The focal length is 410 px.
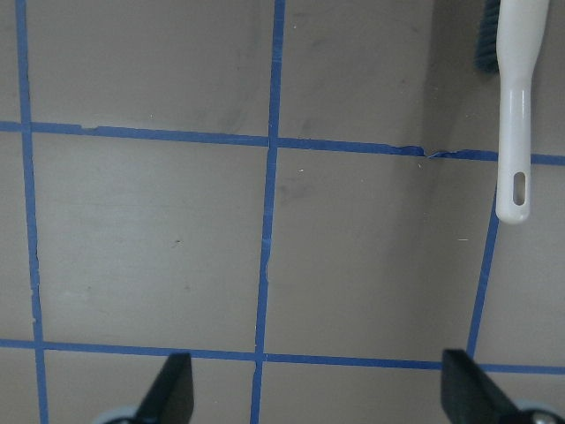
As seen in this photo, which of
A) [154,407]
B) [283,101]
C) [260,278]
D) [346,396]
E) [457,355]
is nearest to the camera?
[154,407]

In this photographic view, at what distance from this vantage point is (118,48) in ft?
1.279

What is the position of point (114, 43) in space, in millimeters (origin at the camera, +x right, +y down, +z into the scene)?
(-165, -158, 389)

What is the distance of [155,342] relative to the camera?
1.498ft

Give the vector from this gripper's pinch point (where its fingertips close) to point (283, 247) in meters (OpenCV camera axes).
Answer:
(-0.015, -0.019, 0.275)

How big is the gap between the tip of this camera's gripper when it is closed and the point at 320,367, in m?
0.330

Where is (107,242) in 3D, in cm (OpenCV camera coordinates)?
(-19.1, 3.5, 43.1)

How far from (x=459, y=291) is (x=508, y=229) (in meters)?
0.084

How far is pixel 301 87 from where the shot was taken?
1.312 feet

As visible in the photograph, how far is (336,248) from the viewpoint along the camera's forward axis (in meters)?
0.436

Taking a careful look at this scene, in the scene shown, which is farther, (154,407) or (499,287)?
(499,287)

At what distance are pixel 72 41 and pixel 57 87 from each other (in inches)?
1.79

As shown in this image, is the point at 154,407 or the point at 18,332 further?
the point at 18,332

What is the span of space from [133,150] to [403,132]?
0.272 metres

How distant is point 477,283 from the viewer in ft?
1.464

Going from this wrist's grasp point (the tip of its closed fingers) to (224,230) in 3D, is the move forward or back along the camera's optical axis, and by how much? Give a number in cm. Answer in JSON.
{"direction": "forward", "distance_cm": 27.0}

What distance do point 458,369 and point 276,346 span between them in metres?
0.350

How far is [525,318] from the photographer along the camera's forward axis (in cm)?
45.6

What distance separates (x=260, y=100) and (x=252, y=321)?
0.237 meters

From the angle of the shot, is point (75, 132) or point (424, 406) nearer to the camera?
point (75, 132)

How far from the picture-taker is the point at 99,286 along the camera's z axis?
442 millimetres

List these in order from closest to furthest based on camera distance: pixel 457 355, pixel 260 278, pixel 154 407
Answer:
pixel 154 407, pixel 457 355, pixel 260 278

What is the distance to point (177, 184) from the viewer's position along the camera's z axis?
0.419 m

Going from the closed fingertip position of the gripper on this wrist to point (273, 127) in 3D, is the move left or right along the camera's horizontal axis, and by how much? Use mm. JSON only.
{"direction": "left", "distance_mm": 25}

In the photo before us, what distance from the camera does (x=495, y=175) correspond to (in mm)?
421

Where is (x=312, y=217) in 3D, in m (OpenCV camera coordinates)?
(0.027, 0.009, 0.428)
